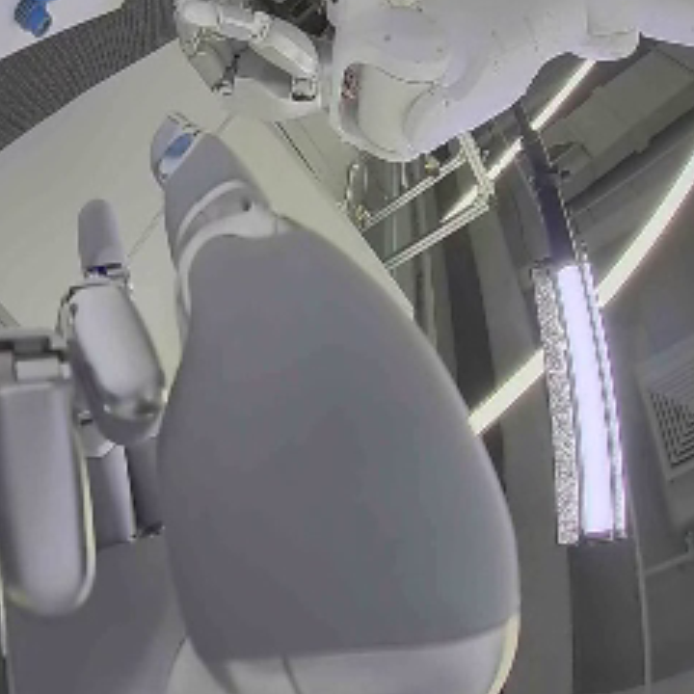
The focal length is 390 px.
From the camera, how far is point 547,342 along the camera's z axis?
68.2cm

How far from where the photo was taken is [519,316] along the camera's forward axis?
109.09 inches

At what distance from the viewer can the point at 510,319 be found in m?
2.802

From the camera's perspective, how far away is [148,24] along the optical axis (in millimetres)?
428

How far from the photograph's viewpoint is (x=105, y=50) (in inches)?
14.28

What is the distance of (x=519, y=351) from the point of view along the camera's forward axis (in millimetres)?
2702
